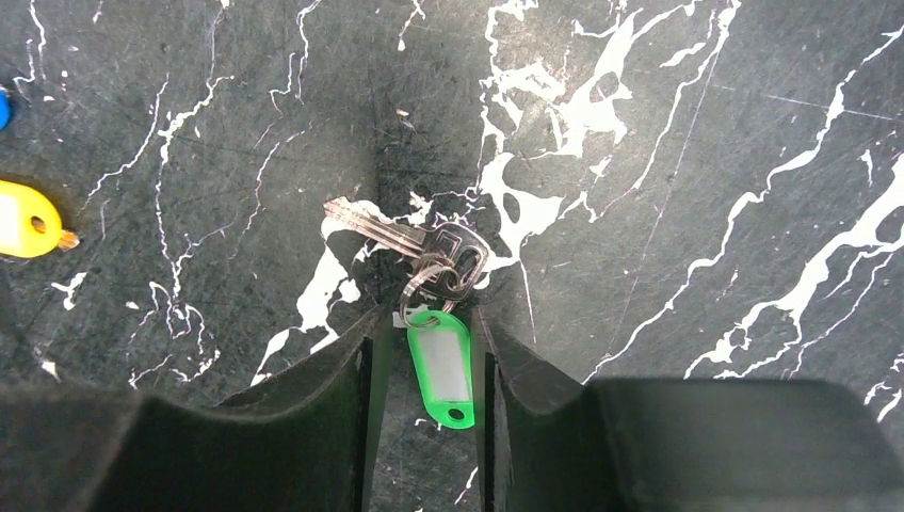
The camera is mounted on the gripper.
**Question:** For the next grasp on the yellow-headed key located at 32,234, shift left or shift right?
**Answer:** Left

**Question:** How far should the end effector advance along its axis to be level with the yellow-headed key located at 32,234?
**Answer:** 0.014 meters

